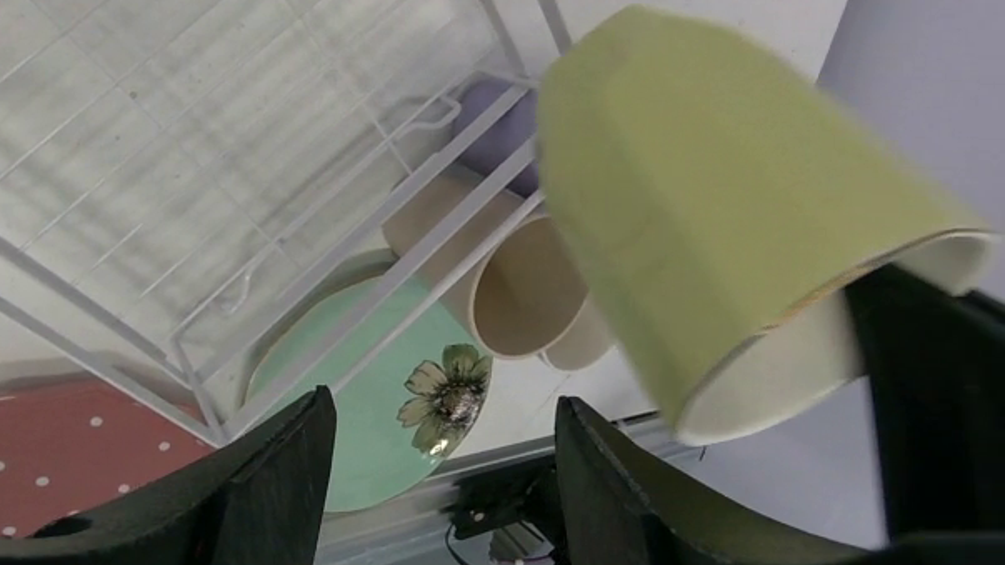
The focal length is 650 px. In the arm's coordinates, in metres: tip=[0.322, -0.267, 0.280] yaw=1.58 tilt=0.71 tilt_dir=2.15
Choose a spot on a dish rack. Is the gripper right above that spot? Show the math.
Dish rack: at (192, 114)
Going straight down, the gripper lands at: (163, 150)
Offset right in the picture ~ 0.018 m
Offset up in the picture ~ 0.017 m
Picture right, in the arm's axes = (cos(yaw), sin(yaw)) = (cos(1.58), sin(1.58)) = (-0.009, 1.000)
Picture up, in the arm's axes = (-sin(yaw), cos(yaw)) = (-1.000, -0.009)
Move = offset right * picture right + offset up * picture up = 0.018 * (-0.009, 1.000) + 0.017 * (-1.000, -0.009) = (-0.017, 0.018) m
New position = tip + move = (0.322, -0.267) + (-0.017, 0.018) = (0.305, -0.249) m
Distance to move = sqrt((-0.017)**2 + 0.018**2) = 0.025 m
Lined up (within 0.02 m)? 0.025 >= 0.02, so no
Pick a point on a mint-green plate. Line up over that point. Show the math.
Mint-green plate: at (377, 465)
Going straight down, the gripper lands at: (163, 150)
Offset right in the picture ~ 0.103 m
Offset up in the picture ~ -0.260 m
Picture right, in the arm's axes = (cos(yaw), sin(yaw)) = (cos(1.58), sin(1.58)) = (-0.009, 1.000)
Picture up, in the arm's axes = (-sin(yaw), cos(yaw)) = (-1.000, -0.009)
Move = offset right * picture right + offset up * picture up = 0.103 * (-0.009, 1.000) + (-0.260) * (-1.000, -0.009) = (0.259, 0.105) m
New position = tip + move = (0.322, -0.267) + (0.259, 0.105) = (0.581, -0.162) m
Distance to move = sqrt(0.259**2 + 0.105**2) = 0.279 m
Lined up before the move (within 0.02 m)? 0.279 >= 0.02, so no
